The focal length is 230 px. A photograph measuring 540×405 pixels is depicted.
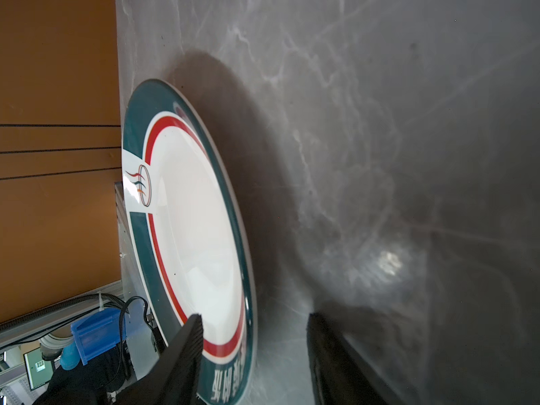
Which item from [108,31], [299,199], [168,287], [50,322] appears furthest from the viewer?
[50,322]

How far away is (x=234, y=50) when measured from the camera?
103 millimetres

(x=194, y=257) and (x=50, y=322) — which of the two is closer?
(x=194, y=257)

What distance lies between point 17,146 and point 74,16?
0.568 feet

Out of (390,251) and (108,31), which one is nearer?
(390,251)

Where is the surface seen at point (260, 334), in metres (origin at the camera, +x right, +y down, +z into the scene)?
(-0.006, 0.069, 0.129)

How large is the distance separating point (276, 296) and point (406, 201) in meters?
0.073

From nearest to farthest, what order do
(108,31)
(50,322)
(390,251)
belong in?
(390,251), (108,31), (50,322)

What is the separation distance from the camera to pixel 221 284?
145mm

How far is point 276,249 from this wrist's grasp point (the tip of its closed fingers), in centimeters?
3.2

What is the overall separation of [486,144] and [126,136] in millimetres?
218

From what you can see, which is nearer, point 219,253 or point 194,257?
point 219,253

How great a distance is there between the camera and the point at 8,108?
0.804 ft

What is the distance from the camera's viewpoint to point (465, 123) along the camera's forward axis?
0.054m

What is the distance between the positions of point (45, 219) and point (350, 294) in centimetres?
47.2

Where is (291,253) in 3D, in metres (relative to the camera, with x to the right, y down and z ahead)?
(0.009, 0.021, 0.101)

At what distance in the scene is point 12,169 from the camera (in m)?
0.281

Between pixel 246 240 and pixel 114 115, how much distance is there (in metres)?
0.353

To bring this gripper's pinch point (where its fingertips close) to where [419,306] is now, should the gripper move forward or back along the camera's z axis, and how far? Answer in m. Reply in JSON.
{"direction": "back", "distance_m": 0.027}

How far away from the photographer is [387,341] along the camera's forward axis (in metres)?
0.077

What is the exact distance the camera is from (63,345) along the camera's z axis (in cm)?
54.7

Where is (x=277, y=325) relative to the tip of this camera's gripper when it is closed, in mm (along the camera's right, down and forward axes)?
(11, 10, 22)

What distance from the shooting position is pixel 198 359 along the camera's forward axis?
0.088 meters

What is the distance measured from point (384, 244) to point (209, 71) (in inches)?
4.53

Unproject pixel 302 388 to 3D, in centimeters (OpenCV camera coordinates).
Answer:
(1.5, 8.2, 11.1)

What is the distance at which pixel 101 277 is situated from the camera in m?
0.496

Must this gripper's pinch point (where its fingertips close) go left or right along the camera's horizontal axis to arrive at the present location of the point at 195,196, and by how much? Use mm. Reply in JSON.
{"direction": "left", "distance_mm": 43}
